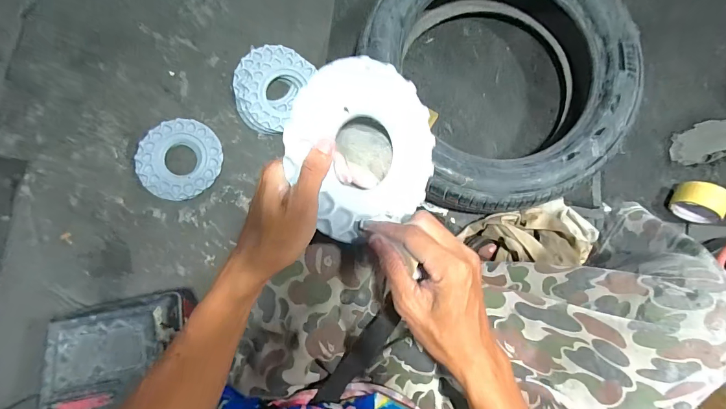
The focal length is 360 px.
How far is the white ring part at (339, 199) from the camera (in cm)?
35.2
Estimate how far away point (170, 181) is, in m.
0.757
